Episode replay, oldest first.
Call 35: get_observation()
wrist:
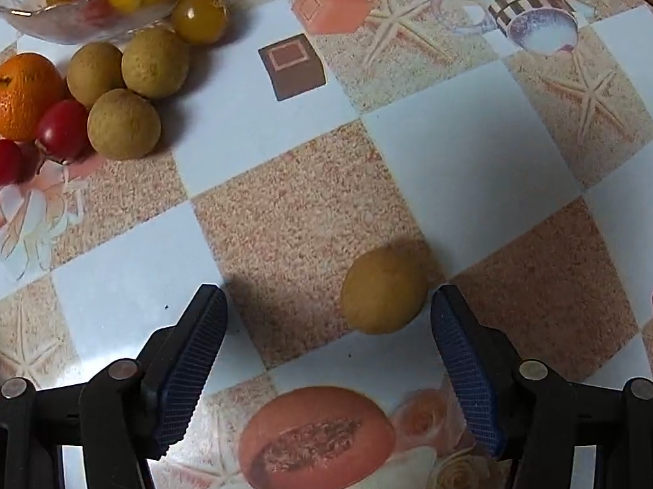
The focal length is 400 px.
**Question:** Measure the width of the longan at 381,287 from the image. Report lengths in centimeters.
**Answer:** 2.4 cm

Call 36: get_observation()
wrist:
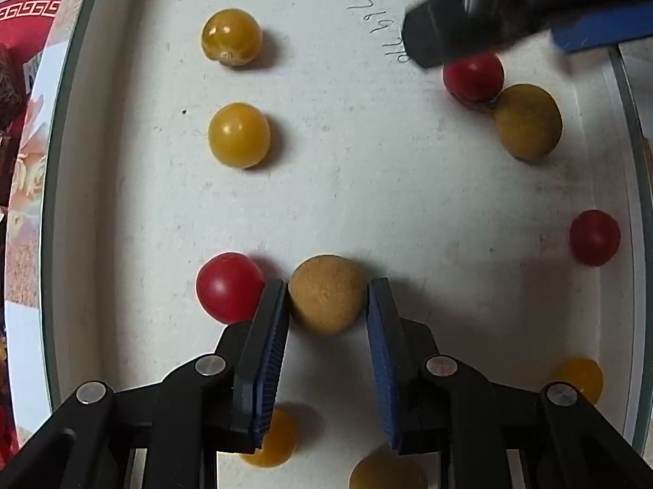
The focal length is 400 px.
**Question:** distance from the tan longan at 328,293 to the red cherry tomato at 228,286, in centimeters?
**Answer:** 3.0 cm

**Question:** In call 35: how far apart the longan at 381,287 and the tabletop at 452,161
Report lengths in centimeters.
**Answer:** 5.5 cm

